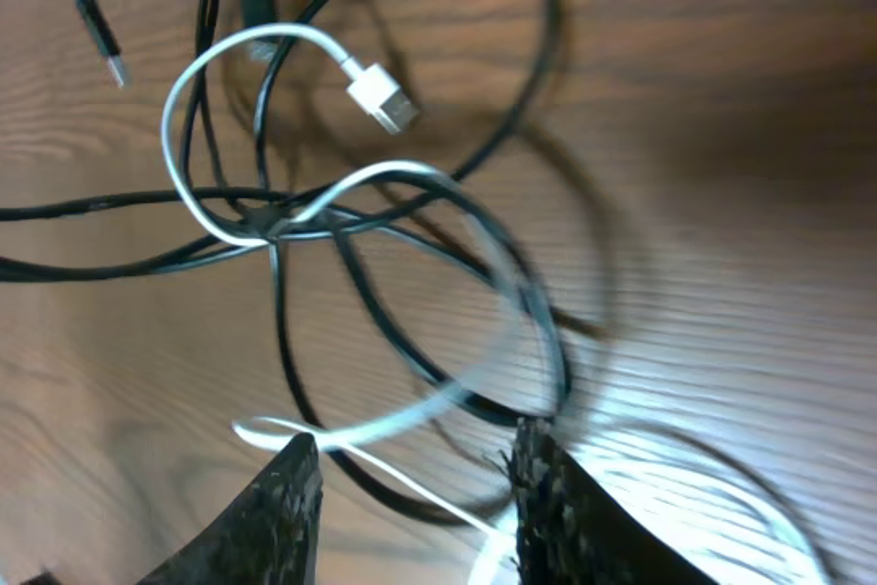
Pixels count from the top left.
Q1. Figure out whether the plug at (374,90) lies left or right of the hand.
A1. left

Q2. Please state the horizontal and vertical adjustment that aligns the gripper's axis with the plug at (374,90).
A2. left by 1.3 centimetres, up by 5.7 centimetres

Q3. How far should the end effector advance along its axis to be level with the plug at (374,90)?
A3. approximately 15.2 centimetres

